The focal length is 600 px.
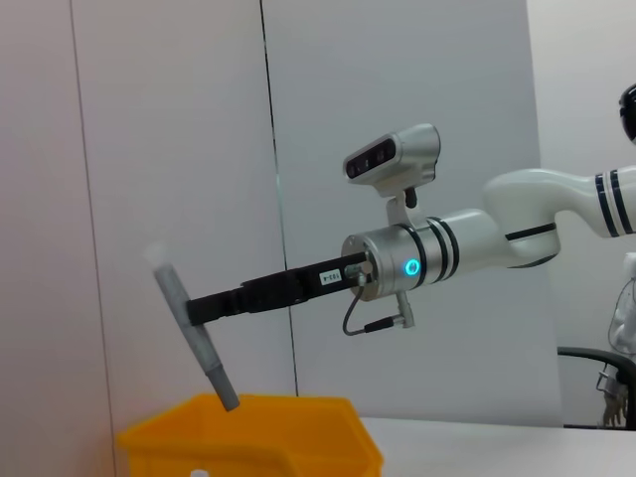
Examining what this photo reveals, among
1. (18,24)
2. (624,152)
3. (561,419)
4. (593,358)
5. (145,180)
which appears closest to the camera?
(18,24)

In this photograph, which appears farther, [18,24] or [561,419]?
[561,419]

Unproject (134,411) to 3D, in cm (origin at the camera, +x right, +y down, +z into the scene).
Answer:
(-19.1, 18.6, 66.2)

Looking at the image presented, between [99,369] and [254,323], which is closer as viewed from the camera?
[99,369]

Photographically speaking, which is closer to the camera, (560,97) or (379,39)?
(379,39)

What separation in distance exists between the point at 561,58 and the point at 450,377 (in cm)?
198.4

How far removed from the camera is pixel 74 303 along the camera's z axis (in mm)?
599

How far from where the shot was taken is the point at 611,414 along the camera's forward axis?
194.1cm

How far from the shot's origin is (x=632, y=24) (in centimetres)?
236.6

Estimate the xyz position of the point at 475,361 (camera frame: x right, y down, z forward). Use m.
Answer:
(0.243, 0.178, 0.898)

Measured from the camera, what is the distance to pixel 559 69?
97.10 inches

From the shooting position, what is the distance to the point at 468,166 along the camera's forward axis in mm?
890

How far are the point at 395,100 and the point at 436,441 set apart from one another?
1.631ft

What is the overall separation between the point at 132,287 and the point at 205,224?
0.539 ft

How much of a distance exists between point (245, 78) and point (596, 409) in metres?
1.80

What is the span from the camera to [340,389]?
3.200 ft

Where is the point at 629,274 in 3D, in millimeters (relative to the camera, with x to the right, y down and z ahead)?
(1054, 113, 2024)

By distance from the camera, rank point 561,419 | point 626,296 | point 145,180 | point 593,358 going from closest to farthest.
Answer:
1. point 145,180
2. point 561,419
3. point 593,358
4. point 626,296

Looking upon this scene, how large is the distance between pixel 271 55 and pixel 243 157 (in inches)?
7.90

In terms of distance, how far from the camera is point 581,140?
245.6 centimetres

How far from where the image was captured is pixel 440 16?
901mm

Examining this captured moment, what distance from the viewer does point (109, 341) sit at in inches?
25.11

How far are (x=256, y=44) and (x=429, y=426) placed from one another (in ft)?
2.13
